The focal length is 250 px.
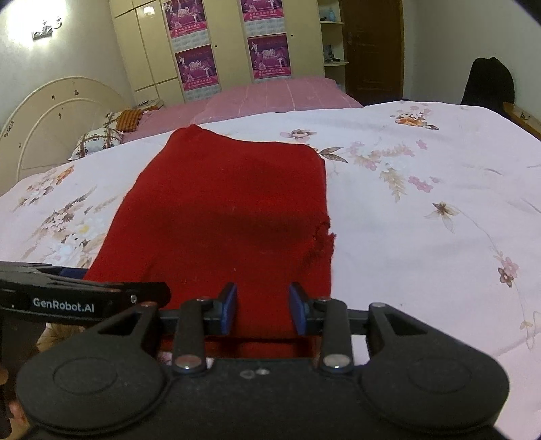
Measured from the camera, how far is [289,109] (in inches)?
46.08

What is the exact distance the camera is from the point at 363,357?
0.439 ft

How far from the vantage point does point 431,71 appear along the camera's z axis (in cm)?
197.4

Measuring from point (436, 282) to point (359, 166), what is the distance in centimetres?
18.6

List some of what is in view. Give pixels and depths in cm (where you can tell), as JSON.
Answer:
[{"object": "pale floral sheet", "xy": [423, 210], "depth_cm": 23.6}, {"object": "black bag", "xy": [487, 85]}, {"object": "pink bed", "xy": [271, 95], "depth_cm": 143.5}]

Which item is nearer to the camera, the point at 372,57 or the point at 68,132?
the point at 68,132

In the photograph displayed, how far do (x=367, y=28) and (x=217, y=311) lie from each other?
3339 mm

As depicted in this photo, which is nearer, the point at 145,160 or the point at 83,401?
the point at 83,401

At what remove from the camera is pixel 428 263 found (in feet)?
0.62

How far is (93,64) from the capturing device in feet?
4.86

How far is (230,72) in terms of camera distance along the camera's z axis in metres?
2.14

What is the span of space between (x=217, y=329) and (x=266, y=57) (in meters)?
2.62

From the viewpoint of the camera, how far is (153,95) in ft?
7.35

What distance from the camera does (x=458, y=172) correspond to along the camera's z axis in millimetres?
270

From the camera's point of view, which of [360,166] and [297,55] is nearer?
[360,166]

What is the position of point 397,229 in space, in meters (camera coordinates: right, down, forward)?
(0.129, -0.002, 0.224)

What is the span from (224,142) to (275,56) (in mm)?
2365

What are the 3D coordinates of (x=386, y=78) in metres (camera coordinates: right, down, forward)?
(1.523, -1.932, 2.493)
